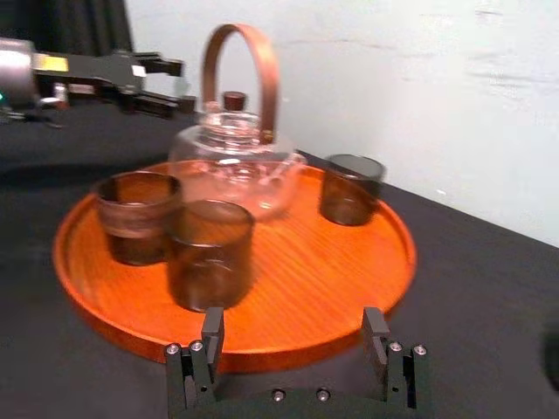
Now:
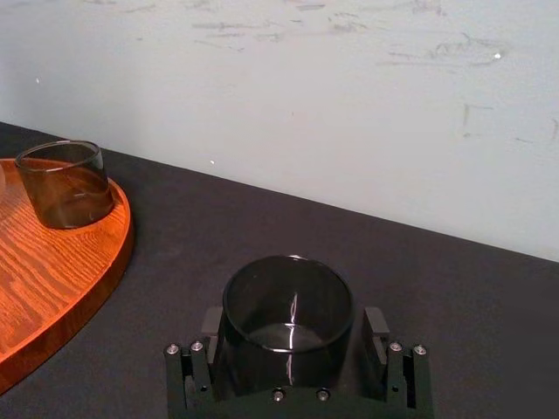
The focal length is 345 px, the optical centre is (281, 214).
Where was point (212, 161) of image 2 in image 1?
[442, 191]
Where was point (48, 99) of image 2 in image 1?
[290, 116]
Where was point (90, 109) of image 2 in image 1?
[328, 129]
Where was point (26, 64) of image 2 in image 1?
[283, 87]
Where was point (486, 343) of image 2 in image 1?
out of view
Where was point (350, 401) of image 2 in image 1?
on the gripper
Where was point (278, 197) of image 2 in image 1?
[512, 235]
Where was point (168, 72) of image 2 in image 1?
[425, 108]
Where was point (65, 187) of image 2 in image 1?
[356, 192]
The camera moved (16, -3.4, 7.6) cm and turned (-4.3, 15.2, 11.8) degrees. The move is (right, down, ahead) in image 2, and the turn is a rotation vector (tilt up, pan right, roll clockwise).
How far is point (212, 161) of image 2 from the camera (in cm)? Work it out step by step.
In image 1: (442, 191)
Lens distortion: small
With the camera's turn undone = (442, 191) rotated by (4.3, -15.2, -11.8) degrees = (332, 146)
Parallax in x = 332 − 212 = 120 px
Pixels from centre = 332 − 281 = 51 px
Depth = (focal length × move right − pixels from centre × move ahead) ÷ parallax = (345 × 16 − 51 × 7.6) ÷ 120 = (5520 − 387.6) ÷ 120 = 5132.4 ÷ 120 = 42.8 cm
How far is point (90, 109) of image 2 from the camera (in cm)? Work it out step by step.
In image 1: (328, 129)
Lens distortion: small
With the camera's turn undone = (328, 129) rotated by (4.3, -15.2, -11.8) degrees = (215, 102)
Parallax in x = 215 − 90 = 125 px
Pixels from centre = 215 − 281 = -66 px
Depth = (focal length × move right − pixels from centre × move ahead) ÷ parallax = (345 × 16 − (-66) × 7.6) ÷ 125 = (5520 − (-501.6)) ÷ 125 = 6021.6 ÷ 125 = 48.2 cm
